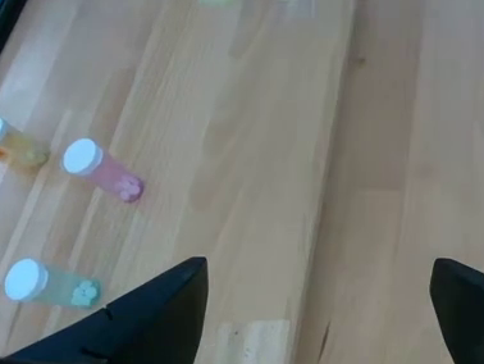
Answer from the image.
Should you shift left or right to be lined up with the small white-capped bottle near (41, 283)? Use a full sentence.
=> With respect to the fingers, the small white-capped bottle near (41, 283) is located on the left.
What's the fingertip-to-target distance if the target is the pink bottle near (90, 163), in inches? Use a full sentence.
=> The straight-line distance between the gripper tips and the pink bottle near (90, 163) is 9.1 inches.
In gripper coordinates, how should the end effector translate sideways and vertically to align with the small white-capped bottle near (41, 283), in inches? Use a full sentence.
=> Aligning the claw with the small white-capped bottle near (41, 283) in the gripper frame takes 6.4 inches left and 3.1 inches down.
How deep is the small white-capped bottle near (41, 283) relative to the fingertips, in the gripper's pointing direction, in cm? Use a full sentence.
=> The approach-axis offset between the TCP and the small white-capped bottle near (41, 283) is 13.4 centimeters.
